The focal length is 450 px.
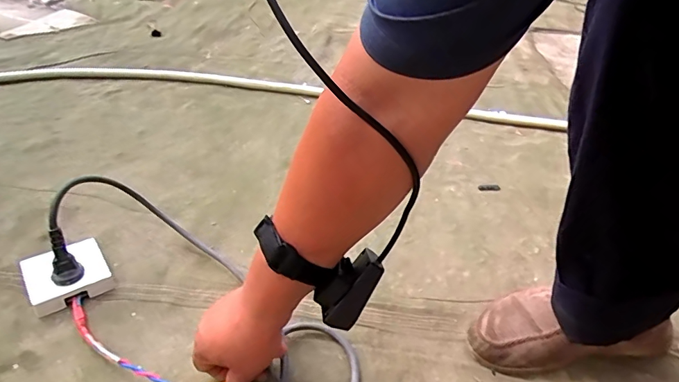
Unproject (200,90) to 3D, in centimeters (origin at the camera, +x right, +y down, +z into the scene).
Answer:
(-33.6, -24.4, 109.4)

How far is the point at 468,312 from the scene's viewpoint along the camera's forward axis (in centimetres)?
57.9

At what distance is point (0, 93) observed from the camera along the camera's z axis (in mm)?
987

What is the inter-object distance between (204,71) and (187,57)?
3.90 inches

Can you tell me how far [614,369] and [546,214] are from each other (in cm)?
28.6

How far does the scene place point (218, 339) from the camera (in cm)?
40.8

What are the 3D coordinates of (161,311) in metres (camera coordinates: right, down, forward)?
(-0.212, 0.144, 0.545)

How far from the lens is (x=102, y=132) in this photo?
879 mm

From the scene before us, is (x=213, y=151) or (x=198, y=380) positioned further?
(x=213, y=151)

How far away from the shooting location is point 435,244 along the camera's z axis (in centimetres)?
67.2

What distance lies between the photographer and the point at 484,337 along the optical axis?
20.21 inches

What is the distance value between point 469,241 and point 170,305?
1.406 ft

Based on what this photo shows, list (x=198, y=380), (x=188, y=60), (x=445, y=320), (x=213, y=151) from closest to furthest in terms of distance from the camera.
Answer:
(x=198, y=380) < (x=445, y=320) < (x=213, y=151) < (x=188, y=60)

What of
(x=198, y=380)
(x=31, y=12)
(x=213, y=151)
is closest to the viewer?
(x=198, y=380)

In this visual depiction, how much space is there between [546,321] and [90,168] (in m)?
0.735

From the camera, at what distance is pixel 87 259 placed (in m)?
0.586

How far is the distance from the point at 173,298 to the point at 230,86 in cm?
70.6

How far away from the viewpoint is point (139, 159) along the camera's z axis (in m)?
0.807

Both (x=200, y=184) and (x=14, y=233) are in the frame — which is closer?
(x=14, y=233)

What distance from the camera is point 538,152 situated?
0.932 meters

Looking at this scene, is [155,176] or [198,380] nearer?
[198,380]

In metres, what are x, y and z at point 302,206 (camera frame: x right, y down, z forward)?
(-0.027, 0.012, 0.331)

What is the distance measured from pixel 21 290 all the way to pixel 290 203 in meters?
0.436
